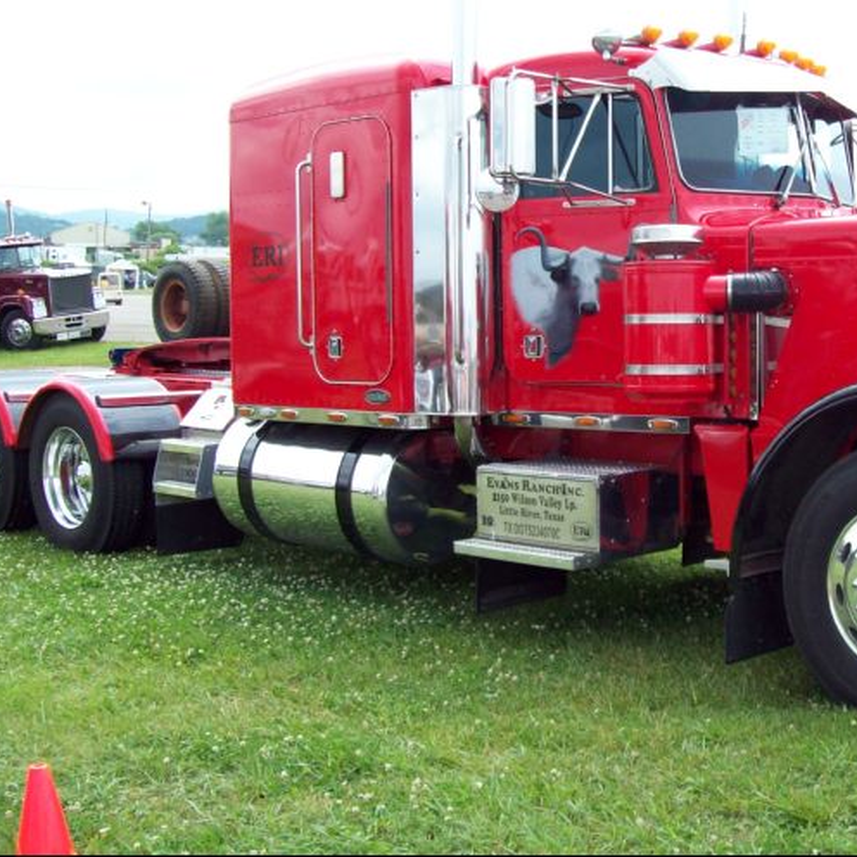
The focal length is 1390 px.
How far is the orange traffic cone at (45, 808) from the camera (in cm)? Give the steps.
Endpoints: (44, 763), (44, 854)
Actual size ≈ 23.0 cm
Size in the image = 854 - 763 = 91 px
Distance = focal length * actual size / size in the image = 1390 * 23.0 / 91 = 351.3 cm
